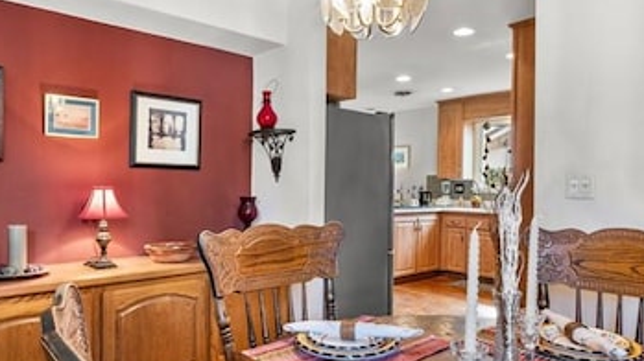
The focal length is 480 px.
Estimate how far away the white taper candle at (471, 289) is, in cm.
86.6
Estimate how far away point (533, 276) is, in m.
1.014
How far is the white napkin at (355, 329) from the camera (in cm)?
126.3
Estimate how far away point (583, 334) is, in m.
1.238
